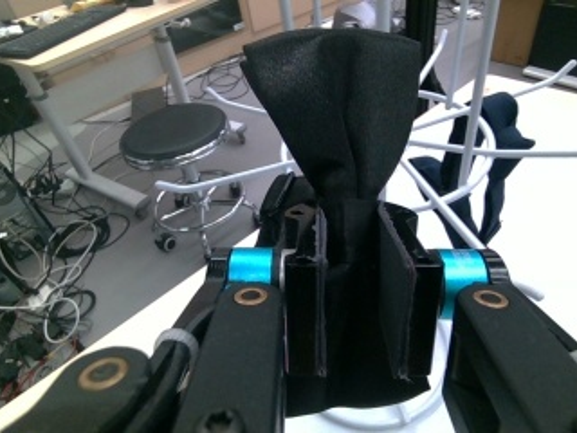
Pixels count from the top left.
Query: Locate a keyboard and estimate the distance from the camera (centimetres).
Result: [54, 31], 122.2 cm
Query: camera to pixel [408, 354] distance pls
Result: From the lens, pixel [408, 354] is about 7.6 cm away.
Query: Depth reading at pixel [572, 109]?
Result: The distance from the camera to pixel [572, 109] comes out to 54.6 cm.
